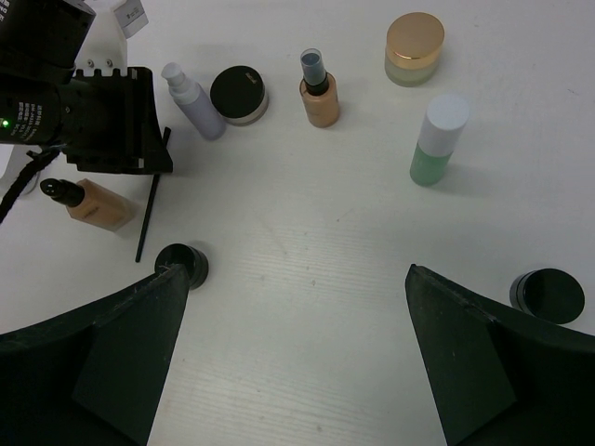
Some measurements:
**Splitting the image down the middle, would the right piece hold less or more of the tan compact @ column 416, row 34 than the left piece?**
more

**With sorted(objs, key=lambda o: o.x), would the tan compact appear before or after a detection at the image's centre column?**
after

